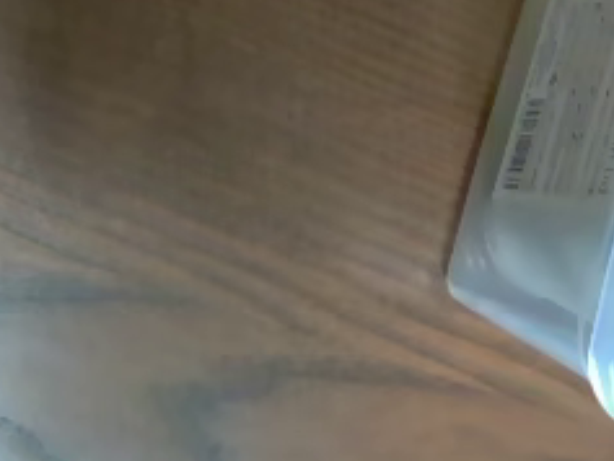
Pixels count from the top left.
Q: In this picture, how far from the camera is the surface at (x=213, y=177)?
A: Approx. 10.2 inches
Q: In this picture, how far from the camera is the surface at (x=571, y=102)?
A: Approx. 9.0 inches
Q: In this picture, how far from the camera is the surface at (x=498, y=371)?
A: Approx. 11.7 inches
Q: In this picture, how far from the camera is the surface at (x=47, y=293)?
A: Approx. 9.8 inches
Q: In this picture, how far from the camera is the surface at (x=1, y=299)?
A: Approx. 9.6 inches
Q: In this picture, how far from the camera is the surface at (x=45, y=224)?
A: Approx. 9.7 inches
